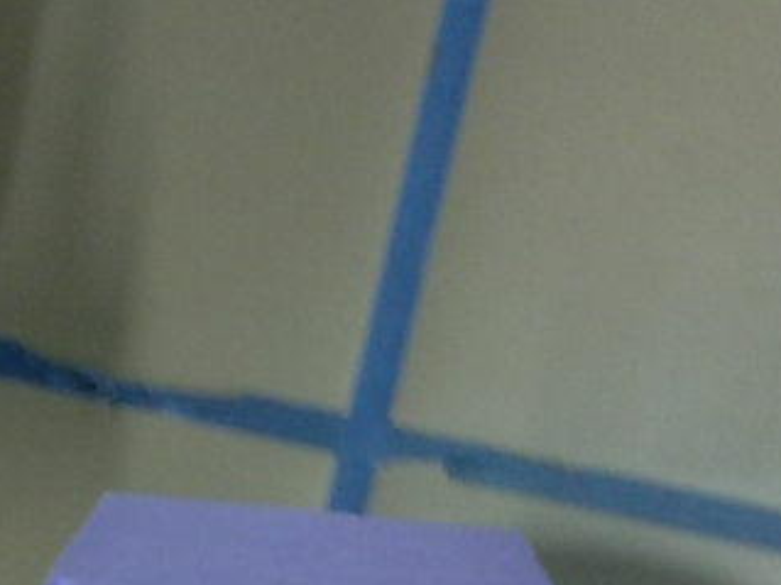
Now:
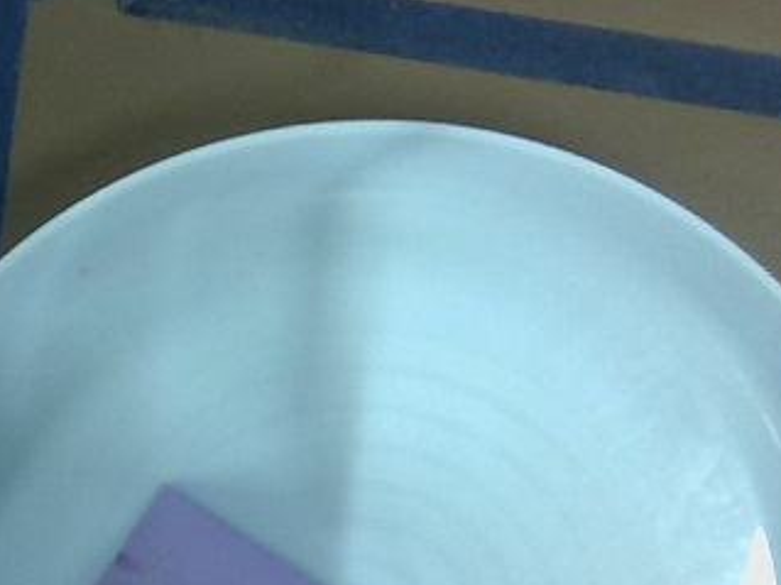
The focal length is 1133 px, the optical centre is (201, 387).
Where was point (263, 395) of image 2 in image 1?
out of view
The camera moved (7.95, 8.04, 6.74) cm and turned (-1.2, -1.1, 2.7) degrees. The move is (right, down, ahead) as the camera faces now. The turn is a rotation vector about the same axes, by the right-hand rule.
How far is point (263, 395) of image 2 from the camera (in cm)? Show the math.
In image 1: out of view, so can't triangulate
Depth ≈ 20.8 cm
